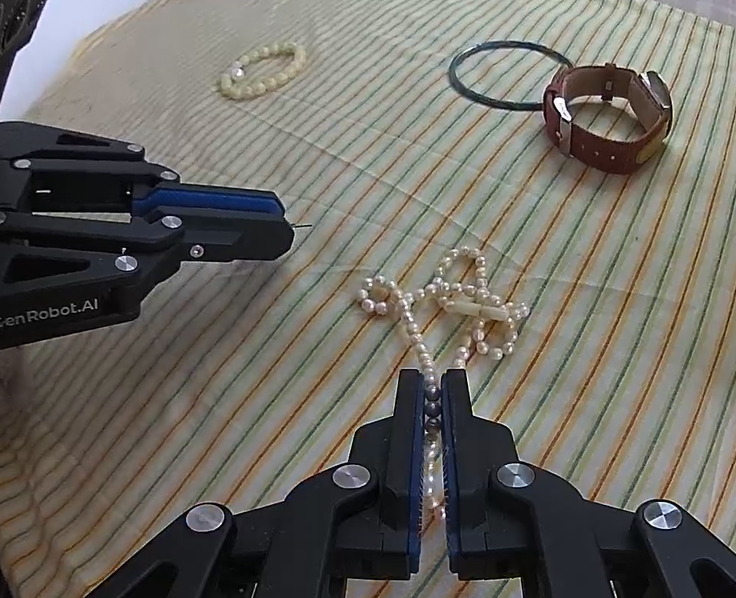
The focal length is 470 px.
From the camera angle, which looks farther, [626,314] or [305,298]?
[305,298]

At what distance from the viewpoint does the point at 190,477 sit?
0.150m

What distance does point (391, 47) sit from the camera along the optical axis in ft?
0.839

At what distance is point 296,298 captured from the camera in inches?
6.92

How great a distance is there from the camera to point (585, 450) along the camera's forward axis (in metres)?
0.122

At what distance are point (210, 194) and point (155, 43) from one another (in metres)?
0.311

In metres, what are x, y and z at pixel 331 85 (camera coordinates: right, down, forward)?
(-0.023, -0.118, 0.246)

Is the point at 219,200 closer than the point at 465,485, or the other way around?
the point at 465,485

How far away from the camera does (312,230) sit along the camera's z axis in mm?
191

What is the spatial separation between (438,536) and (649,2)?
326mm

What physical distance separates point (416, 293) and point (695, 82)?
189mm

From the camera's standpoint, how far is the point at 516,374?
140 mm

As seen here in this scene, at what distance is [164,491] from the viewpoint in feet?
0.489

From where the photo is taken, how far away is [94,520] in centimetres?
14.8

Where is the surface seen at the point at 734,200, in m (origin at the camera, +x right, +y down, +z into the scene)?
(0.146, -0.037, 0.145)

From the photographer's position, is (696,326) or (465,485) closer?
(465,485)

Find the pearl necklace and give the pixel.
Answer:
(442, 300)

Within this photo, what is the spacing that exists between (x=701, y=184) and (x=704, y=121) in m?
0.046
